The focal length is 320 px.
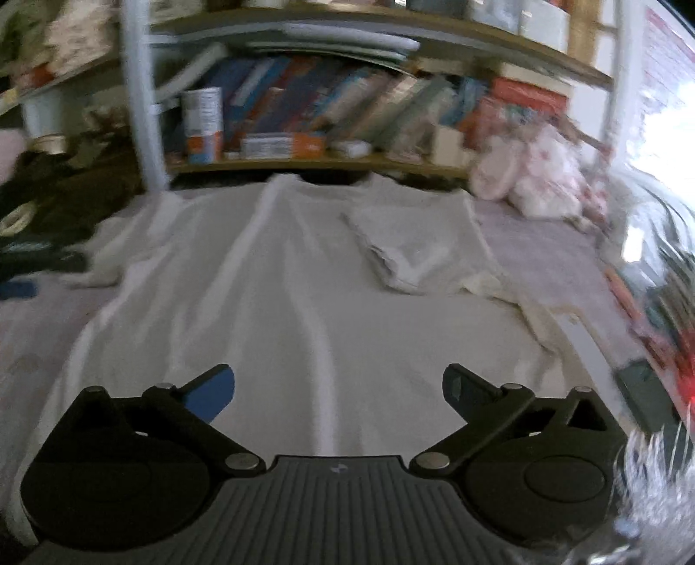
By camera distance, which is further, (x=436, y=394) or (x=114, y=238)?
(x=114, y=238)

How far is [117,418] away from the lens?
0.206ft

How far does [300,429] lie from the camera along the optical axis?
20.9 cm

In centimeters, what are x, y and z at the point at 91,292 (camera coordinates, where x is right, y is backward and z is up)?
(-29.5, -31.0, -0.4)

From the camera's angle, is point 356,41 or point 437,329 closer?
point 437,329

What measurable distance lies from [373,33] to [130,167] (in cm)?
47.8

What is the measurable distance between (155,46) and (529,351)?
0.744 meters

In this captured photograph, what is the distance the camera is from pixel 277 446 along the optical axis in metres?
0.198

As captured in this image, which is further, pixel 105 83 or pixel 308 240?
pixel 105 83

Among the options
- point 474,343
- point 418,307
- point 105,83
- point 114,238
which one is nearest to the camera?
point 474,343

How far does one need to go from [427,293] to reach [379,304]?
5.4 centimetres

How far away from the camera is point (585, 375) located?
226mm

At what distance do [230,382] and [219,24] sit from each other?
608mm

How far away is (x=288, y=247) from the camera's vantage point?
38.1cm

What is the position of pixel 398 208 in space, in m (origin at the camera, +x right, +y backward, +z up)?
(0.091, -0.456, 0.117)

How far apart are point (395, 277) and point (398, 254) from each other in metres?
0.047

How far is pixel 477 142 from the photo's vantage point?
53.3 centimetres

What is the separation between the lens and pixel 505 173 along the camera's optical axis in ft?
1.574

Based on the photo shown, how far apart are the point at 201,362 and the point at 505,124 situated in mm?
646

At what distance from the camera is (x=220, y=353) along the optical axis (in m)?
0.257

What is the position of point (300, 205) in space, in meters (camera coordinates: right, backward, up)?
(-0.051, -0.460, 0.123)

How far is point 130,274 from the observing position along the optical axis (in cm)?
32.2

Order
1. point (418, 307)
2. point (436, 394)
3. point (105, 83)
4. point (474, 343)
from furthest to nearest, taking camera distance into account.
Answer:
point (105, 83), point (418, 307), point (474, 343), point (436, 394)
